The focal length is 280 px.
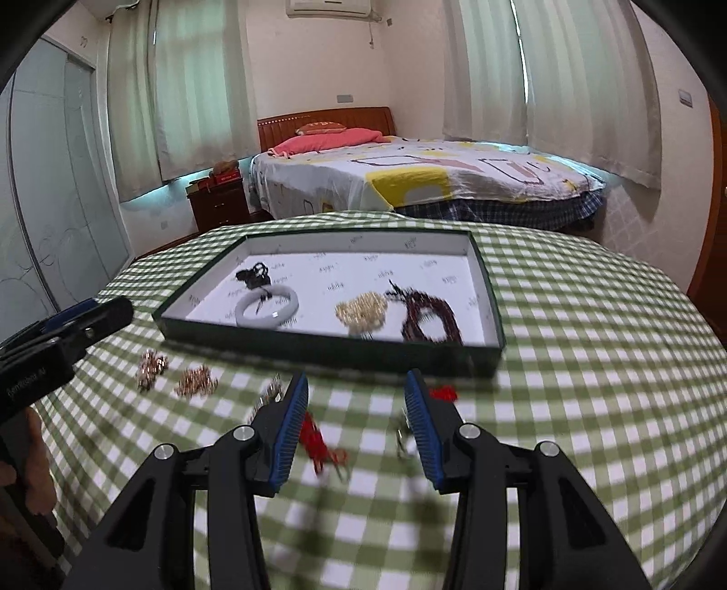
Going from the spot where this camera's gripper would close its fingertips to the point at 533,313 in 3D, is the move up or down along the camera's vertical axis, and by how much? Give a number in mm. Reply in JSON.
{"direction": "up", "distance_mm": 35}

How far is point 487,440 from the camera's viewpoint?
0.069 metres

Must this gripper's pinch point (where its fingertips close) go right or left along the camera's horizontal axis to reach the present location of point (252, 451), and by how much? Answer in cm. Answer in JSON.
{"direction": "left", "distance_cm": 3.1}

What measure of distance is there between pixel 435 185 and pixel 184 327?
592 mm

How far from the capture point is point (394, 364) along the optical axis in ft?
0.636

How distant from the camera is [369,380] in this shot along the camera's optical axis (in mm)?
199

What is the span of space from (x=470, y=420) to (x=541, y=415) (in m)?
0.055

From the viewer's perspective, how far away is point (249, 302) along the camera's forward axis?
295mm

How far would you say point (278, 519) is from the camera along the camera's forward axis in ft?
0.391

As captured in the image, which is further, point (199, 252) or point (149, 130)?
point (149, 130)

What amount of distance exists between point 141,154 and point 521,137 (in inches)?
111.80

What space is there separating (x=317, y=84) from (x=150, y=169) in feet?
5.590

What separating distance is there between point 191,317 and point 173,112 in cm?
242.7

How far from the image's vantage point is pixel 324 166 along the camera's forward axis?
0.715m

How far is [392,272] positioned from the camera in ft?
1.051

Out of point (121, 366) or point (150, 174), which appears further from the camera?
point (150, 174)

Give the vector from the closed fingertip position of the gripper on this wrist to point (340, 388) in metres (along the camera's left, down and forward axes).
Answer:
(0.012, 0.019, 0.067)

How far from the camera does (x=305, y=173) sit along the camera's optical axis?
0.855 meters

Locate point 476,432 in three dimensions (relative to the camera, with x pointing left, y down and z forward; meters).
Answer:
(-0.037, 0.036, 0.072)

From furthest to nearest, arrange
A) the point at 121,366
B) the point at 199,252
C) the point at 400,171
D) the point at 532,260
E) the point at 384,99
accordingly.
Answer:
the point at 384,99 > the point at 400,171 > the point at 199,252 > the point at 532,260 > the point at 121,366

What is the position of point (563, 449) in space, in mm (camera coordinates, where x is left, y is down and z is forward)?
(-135, 89, 126)

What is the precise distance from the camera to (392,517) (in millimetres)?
117

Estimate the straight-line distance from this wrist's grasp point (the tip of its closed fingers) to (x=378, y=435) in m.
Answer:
0.055

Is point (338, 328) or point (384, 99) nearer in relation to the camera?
point (338, 328)

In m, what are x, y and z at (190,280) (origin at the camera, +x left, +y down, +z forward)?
(0.202, -0.039, 0.300)

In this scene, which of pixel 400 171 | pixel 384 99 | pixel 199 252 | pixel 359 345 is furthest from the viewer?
pixel 384 99

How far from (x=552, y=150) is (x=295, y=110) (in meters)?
2.156
